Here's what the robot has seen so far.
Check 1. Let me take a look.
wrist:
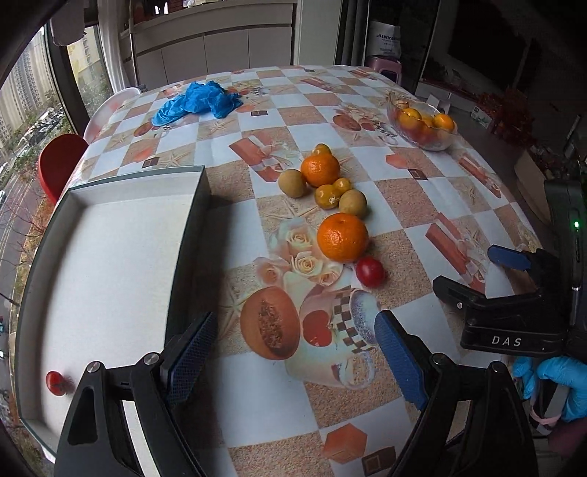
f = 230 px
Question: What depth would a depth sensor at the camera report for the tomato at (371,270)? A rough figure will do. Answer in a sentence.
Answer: I'd estimate 6 inches.

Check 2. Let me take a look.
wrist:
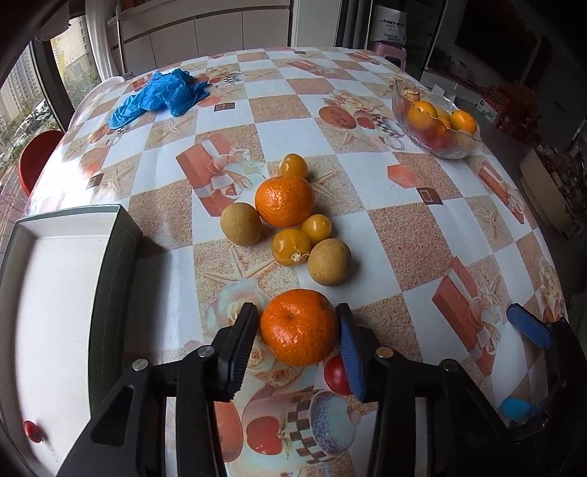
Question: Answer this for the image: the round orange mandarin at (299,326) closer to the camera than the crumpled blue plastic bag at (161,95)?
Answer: Yes

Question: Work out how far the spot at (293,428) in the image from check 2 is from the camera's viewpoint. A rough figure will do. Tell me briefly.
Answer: About 4 inches from the camera.

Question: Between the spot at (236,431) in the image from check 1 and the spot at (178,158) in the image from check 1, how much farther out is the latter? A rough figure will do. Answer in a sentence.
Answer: My estimate is 5 inches.

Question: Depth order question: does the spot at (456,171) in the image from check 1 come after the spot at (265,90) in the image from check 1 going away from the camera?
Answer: No

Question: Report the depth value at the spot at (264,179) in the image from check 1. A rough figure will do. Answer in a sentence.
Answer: That's 9 inches.

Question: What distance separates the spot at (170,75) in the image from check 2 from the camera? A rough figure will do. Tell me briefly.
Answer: Estimated at 9 inches.

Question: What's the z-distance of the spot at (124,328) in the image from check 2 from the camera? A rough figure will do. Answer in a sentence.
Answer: The depth is 4 inches.

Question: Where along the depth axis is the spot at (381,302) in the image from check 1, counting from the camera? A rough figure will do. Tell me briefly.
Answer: 6 inches from the camera.

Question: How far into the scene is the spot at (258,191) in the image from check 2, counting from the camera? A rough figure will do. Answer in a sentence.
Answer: I'd estimate 5 inches.

